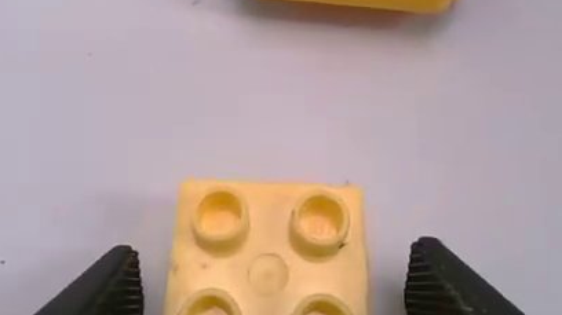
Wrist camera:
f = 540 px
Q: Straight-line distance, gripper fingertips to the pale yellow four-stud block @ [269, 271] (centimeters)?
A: 1.3
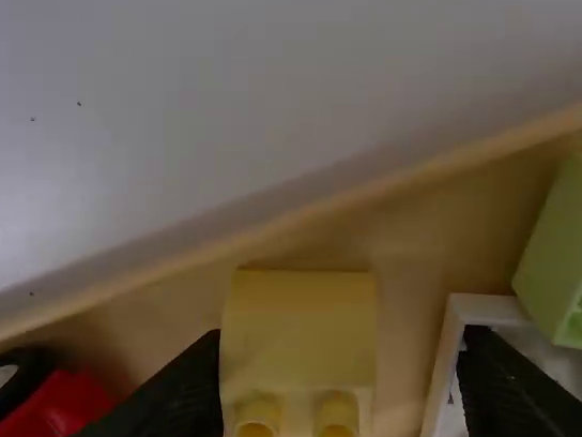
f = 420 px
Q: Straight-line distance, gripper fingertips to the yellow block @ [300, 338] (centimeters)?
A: 2.5
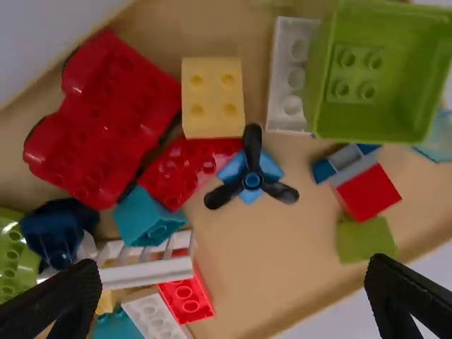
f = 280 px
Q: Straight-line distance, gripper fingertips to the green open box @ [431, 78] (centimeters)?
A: 13.7
